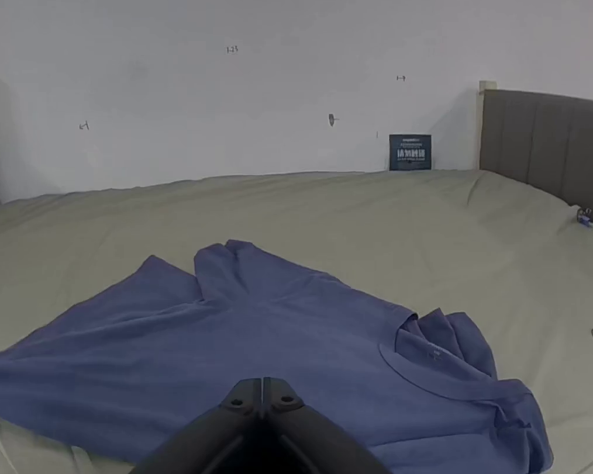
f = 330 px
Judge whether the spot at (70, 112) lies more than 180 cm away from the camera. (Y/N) N
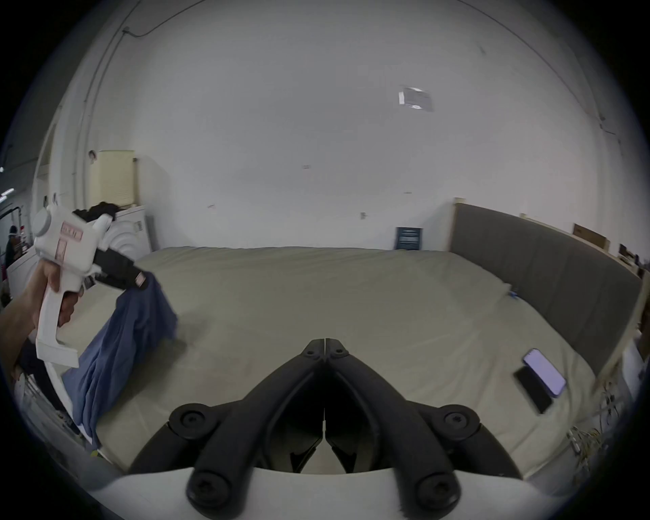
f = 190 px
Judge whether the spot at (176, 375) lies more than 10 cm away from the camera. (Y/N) Y
